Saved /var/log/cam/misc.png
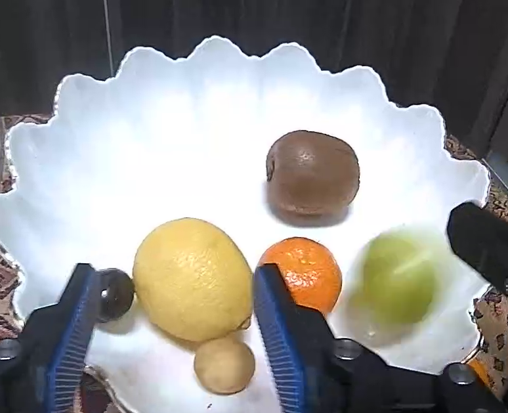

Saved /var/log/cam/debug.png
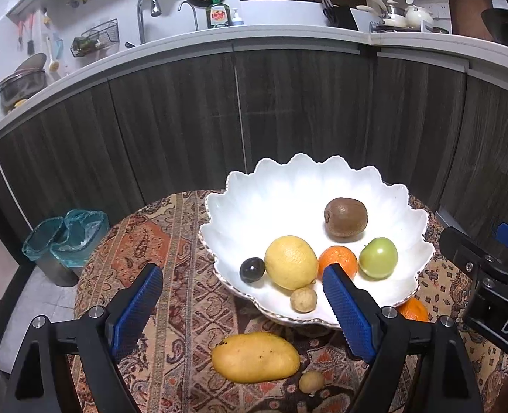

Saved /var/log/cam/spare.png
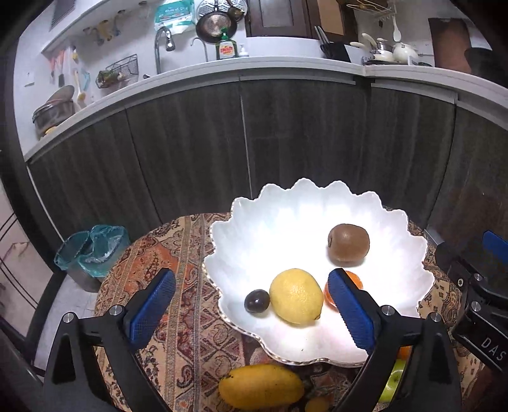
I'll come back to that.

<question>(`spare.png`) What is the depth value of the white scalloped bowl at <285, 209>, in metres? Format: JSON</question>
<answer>{"value_m": 0.321}</answer>
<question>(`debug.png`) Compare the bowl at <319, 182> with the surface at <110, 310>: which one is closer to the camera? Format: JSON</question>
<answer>{"value": "surface at <110, 310>"}</answer>
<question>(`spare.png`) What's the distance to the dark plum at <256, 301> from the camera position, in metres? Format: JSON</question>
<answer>{"value_m": 0.185}</answer>
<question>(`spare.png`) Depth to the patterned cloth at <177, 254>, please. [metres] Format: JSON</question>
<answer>{"value_m": 0.302}</answer>
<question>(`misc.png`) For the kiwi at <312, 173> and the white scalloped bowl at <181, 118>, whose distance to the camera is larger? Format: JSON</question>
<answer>{"value": "white scalloped bowl"}</answer>
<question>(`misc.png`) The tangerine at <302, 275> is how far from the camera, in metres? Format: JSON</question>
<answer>{"value_m": 0.197}</answer>
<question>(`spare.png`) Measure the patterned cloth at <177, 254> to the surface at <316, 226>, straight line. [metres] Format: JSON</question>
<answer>{"value_m": 0.233}</answer>
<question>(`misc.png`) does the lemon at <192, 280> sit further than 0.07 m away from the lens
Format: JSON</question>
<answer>{"value": true}</answer>
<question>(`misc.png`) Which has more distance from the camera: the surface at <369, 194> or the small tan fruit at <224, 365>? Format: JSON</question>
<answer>{"value": "surface at <369, 194>"}</answer>
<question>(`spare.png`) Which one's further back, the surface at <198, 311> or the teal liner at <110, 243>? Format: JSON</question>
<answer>{"value": "teal liner at <110, 243>"}</answer>
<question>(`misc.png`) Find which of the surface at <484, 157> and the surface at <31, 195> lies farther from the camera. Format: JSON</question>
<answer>{"value": "surface at <484, 157>"}</answer>
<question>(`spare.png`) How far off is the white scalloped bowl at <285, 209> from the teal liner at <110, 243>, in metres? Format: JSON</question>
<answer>{"value_m": 0.858}</answer>
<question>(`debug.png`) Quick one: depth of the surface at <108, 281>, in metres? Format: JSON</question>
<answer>{"value_m": 0.255}</answer>
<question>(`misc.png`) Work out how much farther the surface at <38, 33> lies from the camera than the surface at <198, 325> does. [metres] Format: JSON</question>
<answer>{"value_m": 0.367}</answer>
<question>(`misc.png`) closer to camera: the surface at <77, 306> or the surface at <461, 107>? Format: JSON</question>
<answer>{"value": "surface at <77, 306>"}</answer>
